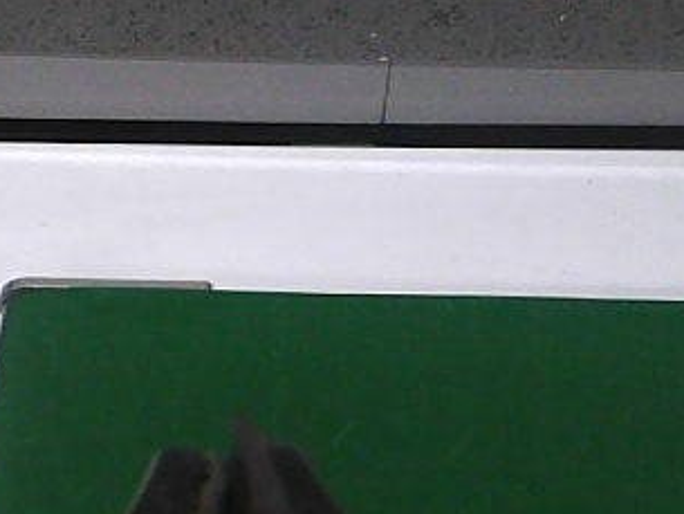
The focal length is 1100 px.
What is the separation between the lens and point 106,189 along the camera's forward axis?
21.38 inches

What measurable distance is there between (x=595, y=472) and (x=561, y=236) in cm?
19.5

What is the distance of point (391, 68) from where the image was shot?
55.5cm

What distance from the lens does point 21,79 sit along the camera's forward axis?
1.783 feet

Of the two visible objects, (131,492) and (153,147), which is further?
(153,147)

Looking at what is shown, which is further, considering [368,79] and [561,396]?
[368,79]

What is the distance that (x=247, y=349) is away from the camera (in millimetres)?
391

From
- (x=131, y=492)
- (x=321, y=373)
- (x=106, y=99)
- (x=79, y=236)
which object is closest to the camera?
(x=131, y=492)

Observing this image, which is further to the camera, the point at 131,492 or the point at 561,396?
the point at 561,396

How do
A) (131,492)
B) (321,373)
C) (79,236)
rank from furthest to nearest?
(79,236)
(321,373)
(131,492)

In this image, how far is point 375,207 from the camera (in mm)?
549

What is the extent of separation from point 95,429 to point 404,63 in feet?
0.88

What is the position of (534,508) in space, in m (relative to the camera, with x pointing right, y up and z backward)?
(0.060, -0.079, -0.355)

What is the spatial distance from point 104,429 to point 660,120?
0.36 metres

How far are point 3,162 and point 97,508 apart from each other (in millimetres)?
263

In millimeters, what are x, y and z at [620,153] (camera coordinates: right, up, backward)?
(143, 53, -591)

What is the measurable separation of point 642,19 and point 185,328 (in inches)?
10.92

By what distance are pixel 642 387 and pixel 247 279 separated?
0.620 feet

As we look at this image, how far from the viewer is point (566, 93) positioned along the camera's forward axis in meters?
0.57

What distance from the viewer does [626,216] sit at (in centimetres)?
55.6

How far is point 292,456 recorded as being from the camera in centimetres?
11.5

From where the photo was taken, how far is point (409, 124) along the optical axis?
23.09 inches

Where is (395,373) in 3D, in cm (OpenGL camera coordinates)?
(1.9, -4.1, -38.8)
